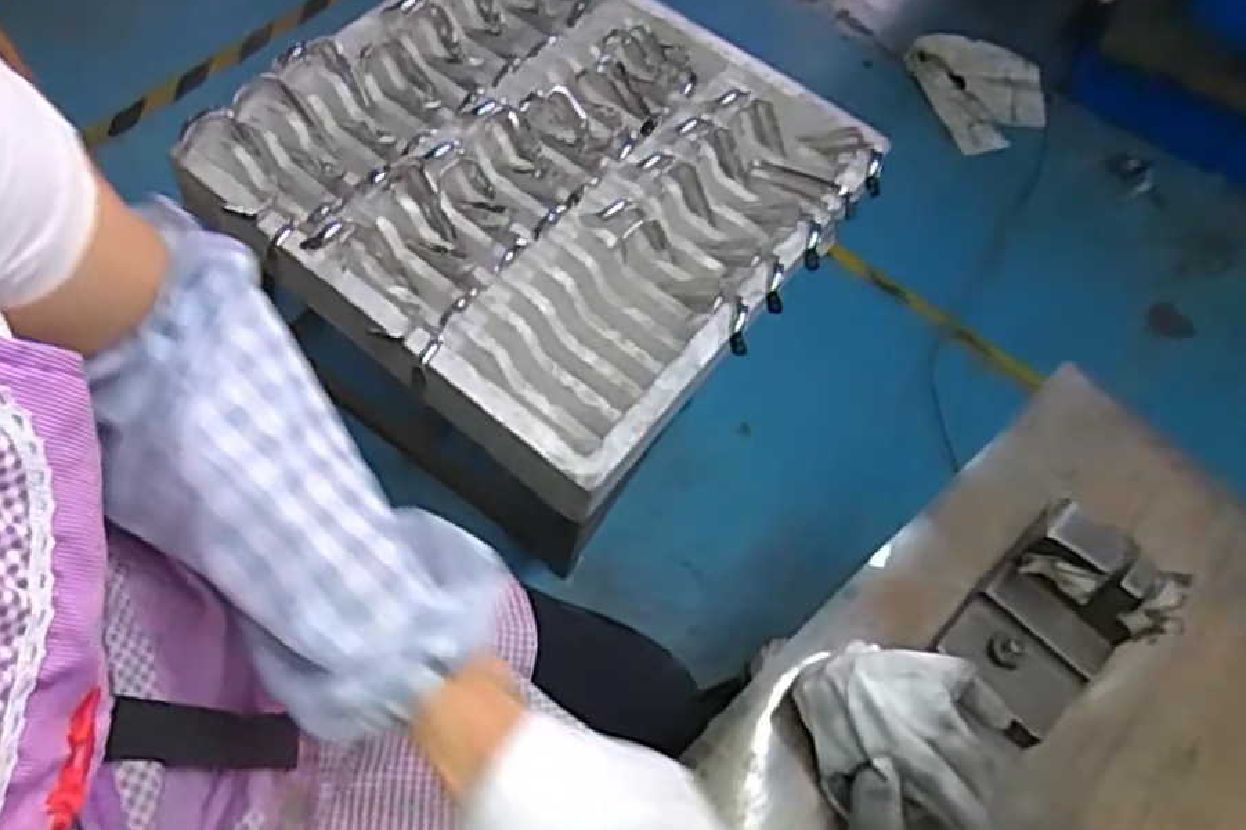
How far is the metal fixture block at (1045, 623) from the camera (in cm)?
48.2
